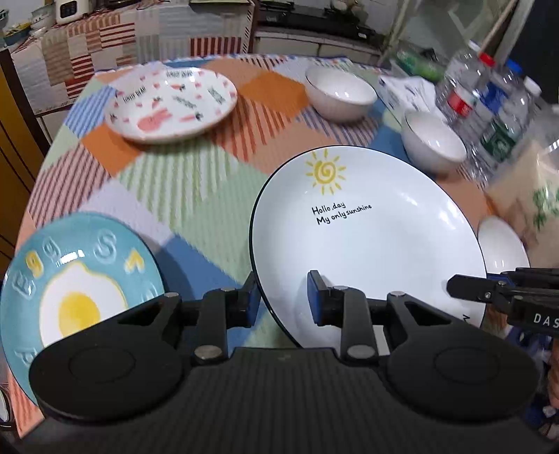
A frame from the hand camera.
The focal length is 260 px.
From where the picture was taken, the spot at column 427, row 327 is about 7cm away.
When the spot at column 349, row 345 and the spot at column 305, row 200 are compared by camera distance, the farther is the spot at column 305, row 200.
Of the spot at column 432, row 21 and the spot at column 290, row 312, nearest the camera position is the spot at column 290, row 312.
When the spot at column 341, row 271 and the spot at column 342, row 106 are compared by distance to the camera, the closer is the spot at column 341, row 271.
